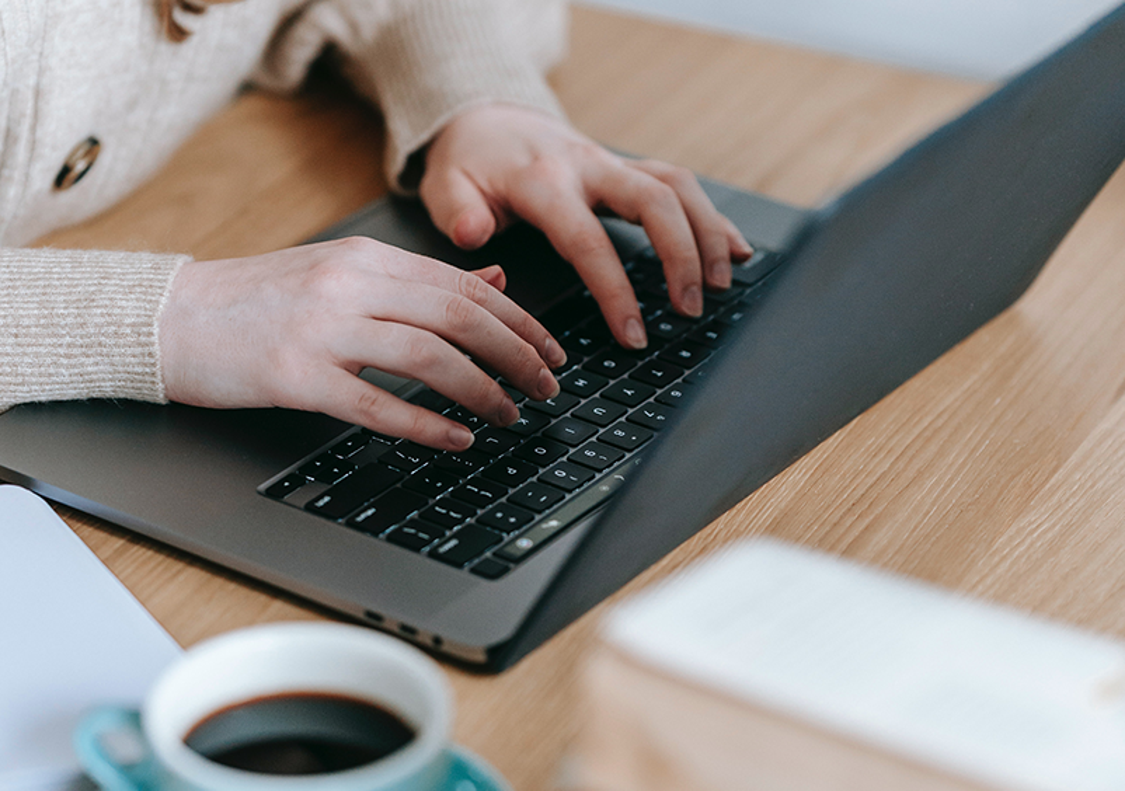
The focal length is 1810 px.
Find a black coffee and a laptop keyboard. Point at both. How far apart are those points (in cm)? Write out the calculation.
Black coffee: at (299, 735), depth ~ 54.6 cm
Laptop keyboard: at (528, 452), depth ~ 71.8 cm
Difference across the image ~ 10.3 cm
Depth difference = 71.8 - 54.6 = 17.2 cm
Straight-line distance = sqrt(difference across the image**2 + depth difference**2) = sqrt(10.3**2 + 17.2**2) = 20.0 cm
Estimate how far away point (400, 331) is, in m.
0.72
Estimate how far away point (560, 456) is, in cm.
71.7
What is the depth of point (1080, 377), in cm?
81.3
